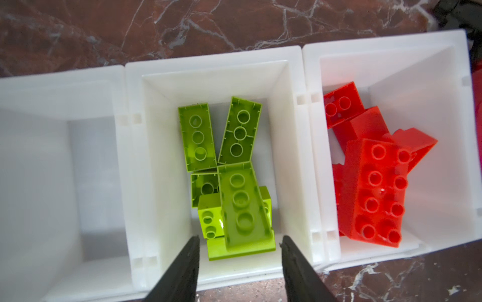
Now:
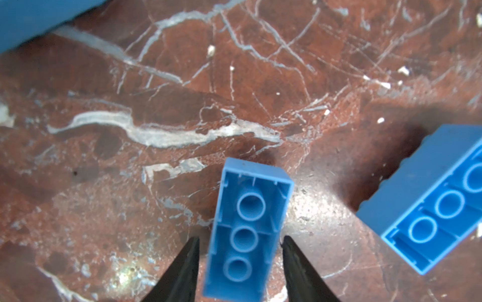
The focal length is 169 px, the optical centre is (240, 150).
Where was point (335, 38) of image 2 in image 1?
out of view
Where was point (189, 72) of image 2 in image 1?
out of view
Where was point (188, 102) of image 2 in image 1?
out of view
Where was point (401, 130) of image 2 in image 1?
out of view
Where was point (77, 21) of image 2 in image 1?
out of view
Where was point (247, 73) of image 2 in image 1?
out of view
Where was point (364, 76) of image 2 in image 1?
out of view
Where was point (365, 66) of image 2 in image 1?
out of view
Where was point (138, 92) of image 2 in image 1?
out of view
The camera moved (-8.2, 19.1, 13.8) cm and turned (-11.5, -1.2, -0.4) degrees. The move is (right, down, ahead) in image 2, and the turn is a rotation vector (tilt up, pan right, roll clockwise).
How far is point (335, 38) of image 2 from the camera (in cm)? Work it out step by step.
In image 1: out of view, so can't triangulate
Depth by eye ≈ 8.6 cm
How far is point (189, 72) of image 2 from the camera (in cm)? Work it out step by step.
In image 1: out of view, so can't triangulate
Depth by eye ≈ 8.8 cm
